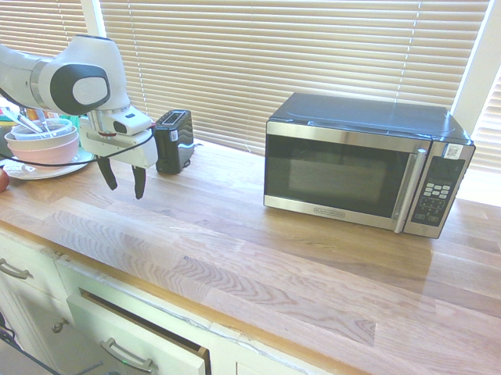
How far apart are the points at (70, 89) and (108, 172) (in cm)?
26.9
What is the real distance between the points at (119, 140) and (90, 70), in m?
0.163
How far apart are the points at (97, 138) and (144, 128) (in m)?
0.135
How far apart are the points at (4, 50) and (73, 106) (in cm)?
14.4
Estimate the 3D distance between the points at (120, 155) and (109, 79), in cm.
16.9
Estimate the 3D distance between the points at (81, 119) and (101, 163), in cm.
10.8
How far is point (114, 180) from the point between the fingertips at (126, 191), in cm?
4.4
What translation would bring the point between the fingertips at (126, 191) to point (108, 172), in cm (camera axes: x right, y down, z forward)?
-3.7, -4.7, -1.5
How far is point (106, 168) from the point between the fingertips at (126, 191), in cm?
7.1
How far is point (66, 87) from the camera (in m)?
0.504
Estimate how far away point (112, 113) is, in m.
0.617
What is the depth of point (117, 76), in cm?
59.6
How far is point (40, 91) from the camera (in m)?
0.510
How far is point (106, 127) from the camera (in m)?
0.624
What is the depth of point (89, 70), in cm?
52.9
